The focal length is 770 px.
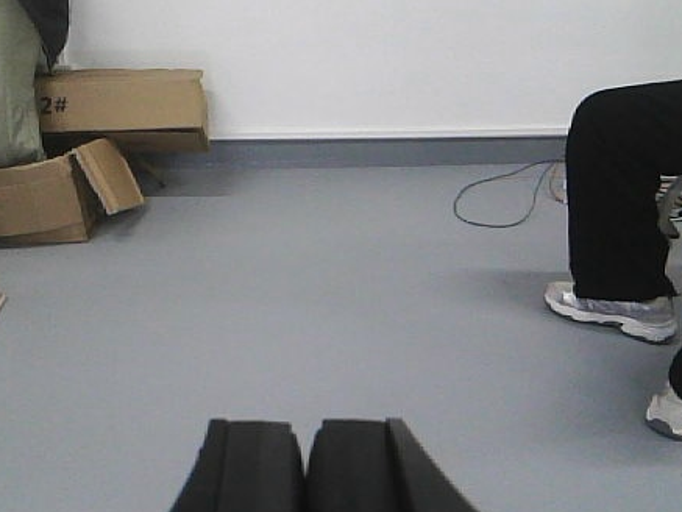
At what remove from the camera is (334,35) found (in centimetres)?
246.1

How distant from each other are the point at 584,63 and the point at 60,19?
163.5cm

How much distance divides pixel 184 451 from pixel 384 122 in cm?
152.9

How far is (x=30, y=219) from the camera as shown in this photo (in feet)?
6.82

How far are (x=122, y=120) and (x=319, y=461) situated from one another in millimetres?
2277

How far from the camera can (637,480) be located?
1.39 metres

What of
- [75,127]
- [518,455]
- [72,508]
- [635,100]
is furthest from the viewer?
[75,127]

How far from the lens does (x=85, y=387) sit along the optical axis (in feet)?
5.18

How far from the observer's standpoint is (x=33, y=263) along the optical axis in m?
2.06

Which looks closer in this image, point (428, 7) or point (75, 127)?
point (75, 127)

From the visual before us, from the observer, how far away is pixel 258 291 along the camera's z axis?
76.48 inches

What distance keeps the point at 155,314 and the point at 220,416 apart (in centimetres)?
43.4

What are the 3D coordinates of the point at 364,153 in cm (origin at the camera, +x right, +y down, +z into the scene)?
(8.0, -35.4, 268.1)

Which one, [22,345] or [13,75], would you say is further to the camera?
[13,75]

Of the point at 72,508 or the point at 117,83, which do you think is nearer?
the point at 72,508

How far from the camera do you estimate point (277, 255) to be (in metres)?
2.11

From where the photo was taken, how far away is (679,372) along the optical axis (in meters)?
1.49

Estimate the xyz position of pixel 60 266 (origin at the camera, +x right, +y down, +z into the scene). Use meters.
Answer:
(-0.755, 0.027, 2.045)

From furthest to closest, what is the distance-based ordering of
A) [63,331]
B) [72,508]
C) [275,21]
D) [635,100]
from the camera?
[275,21] → [63,331] → [635,100] → [72,508]

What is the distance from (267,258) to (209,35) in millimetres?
810

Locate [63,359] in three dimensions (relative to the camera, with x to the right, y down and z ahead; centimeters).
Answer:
(-60.9, 22.8, 166.5)

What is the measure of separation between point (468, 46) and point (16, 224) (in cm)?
148.0

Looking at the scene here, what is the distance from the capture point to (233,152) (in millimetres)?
2644
